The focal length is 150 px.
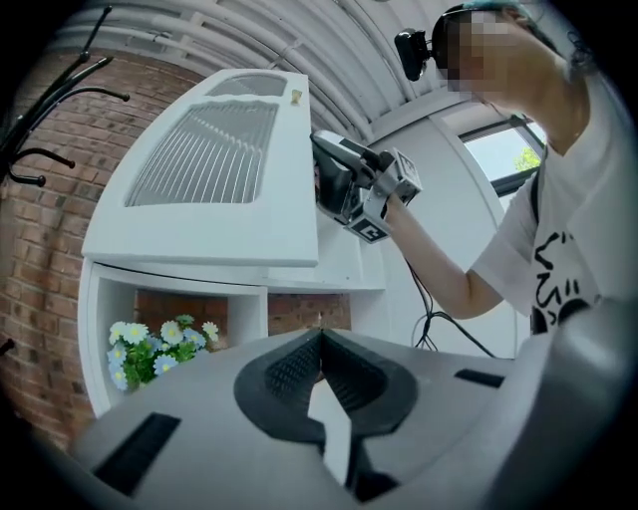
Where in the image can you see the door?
(215, 168)

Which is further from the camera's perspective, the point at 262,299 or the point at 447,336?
the point at 447,336

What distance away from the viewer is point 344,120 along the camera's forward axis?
1.13 meters

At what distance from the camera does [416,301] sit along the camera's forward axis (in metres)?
0.84

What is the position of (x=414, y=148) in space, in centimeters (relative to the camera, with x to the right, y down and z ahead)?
(85.9, -96.0, 105.7)

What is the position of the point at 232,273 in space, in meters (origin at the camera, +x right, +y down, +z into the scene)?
(-0.142, 0.031, 0.227)

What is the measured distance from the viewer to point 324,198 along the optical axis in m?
0.22

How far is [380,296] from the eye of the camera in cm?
78.6

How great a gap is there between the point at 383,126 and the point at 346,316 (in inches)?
70.54

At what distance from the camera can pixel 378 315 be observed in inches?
30.38

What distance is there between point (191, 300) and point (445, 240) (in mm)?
1340

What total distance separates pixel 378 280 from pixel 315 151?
2.447 feet

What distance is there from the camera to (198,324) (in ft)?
1.20

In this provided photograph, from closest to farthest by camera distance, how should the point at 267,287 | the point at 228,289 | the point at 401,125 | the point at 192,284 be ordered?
the point at 192,284 < the point at 228,289 < the point at 267,287 < the point at 401,125

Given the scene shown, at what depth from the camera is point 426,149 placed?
979 millimetres

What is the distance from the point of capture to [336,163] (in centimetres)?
20.1

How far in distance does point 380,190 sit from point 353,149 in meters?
0.07

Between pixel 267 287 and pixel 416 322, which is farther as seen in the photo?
pixel 416 322
